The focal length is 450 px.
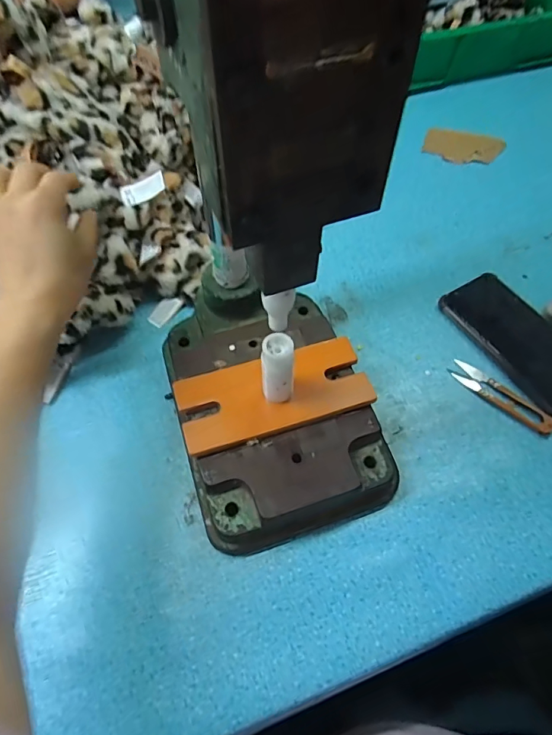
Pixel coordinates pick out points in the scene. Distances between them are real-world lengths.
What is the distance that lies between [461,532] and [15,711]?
31.9 cm

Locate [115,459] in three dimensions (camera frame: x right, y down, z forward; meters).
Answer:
(-0.143, 0.082, 0.400)

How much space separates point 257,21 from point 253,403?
28.1cm

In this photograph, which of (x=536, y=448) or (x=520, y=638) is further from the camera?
(x=520, y=638)

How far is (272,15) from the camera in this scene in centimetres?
13.6

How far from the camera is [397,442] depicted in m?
0.412

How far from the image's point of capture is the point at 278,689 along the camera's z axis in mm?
313

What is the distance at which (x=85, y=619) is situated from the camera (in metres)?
0.334

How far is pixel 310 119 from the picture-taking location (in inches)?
6.68

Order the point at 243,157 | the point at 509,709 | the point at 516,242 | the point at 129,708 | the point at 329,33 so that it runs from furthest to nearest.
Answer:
the point at 516,242, the point at 509,709, the point at 129,708, the point at 243,157, the point at 329,33

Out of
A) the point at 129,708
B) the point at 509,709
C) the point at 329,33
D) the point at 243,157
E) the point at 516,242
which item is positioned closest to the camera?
the point at 329,33

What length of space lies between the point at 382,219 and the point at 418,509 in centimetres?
35.9

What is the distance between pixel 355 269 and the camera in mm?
525

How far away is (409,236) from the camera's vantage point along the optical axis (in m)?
0.551

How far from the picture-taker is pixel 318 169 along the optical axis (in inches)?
7.53

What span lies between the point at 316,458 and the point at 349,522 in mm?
64

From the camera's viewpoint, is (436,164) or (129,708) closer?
(129,708)

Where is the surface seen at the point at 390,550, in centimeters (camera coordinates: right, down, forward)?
(9.3, 14.8, 36.4)

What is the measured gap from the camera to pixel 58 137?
0.444 m

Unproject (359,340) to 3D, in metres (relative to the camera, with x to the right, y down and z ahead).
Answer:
(0.087, -0.028, 0.469)

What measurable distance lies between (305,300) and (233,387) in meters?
0.130

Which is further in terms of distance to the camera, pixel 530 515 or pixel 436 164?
pixel 436 164

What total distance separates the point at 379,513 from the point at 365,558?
0.127 ft
